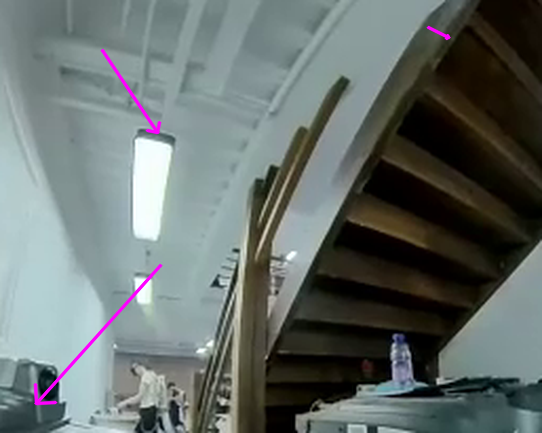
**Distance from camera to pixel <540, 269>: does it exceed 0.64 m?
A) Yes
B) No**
A)

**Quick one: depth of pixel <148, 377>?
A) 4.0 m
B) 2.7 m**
A)

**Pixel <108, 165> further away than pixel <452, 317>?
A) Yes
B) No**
A)

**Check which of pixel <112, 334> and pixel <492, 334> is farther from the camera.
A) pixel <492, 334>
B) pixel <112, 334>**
B)

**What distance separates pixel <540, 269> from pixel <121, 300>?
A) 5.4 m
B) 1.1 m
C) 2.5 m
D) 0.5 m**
A)

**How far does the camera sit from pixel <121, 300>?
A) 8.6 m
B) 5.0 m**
B)

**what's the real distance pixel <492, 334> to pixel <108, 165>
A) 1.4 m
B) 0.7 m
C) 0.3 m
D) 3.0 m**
D)

